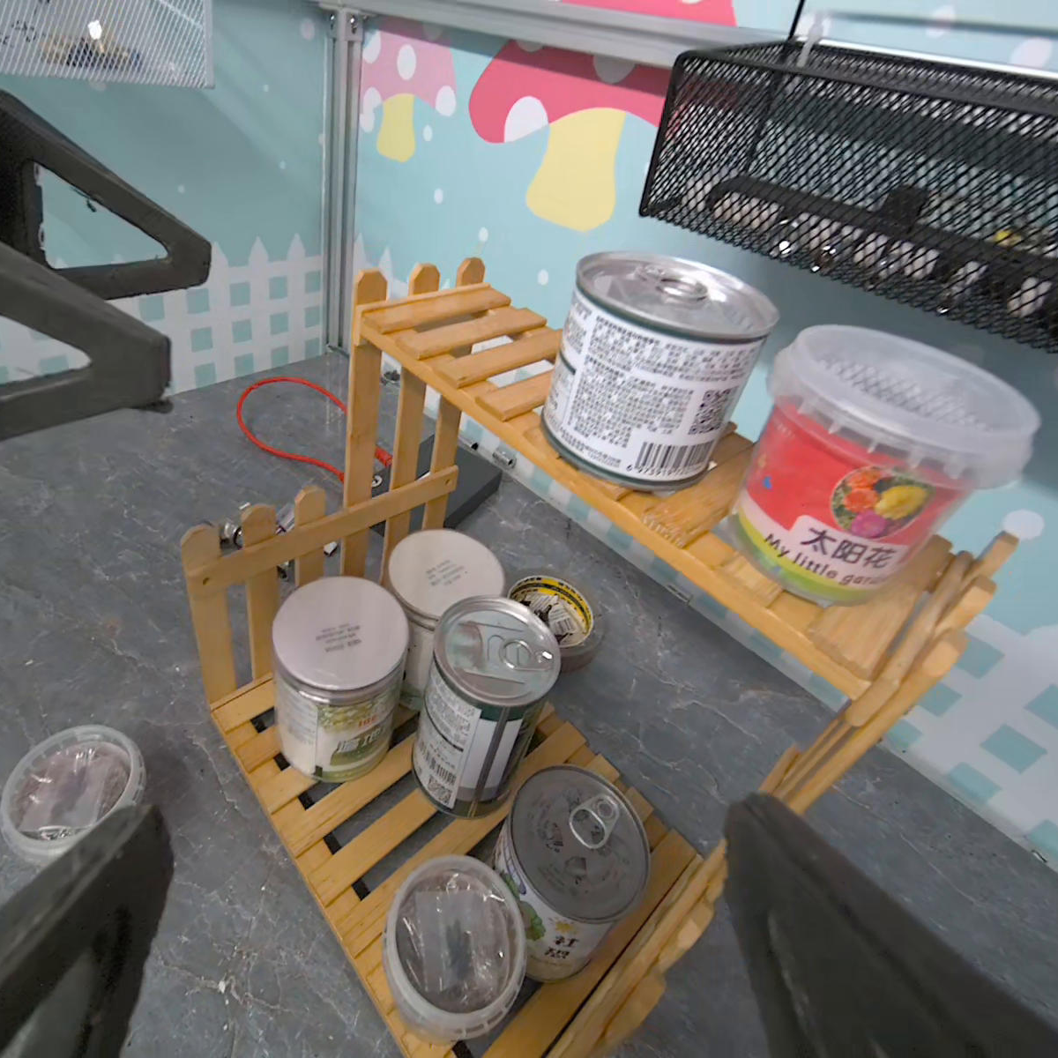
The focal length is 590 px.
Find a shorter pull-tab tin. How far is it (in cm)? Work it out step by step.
Position in the image: (572, 862)
Opposite edges: (511, 887), (648, 843)
Apparent size = √((648 - 511)² + (887 - 843)²) = 144 px
Actual size ≈ 7.9 cm
Distance = focal length · actual size / apparent size = 590 · 7.9 / 144 = 32.4 cm
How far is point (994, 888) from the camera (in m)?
0.44
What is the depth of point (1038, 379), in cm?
41.3
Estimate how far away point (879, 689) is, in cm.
18.1
